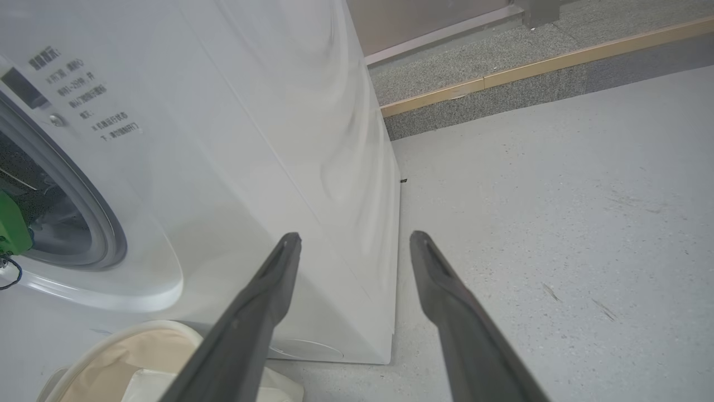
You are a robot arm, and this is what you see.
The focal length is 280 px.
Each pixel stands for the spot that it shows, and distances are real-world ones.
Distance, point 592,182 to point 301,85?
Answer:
58.8 centimeters
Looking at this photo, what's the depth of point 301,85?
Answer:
25.9 centimeters
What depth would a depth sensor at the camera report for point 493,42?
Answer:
80.9 centimeters
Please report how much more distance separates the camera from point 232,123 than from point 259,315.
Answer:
9.7 centimeters
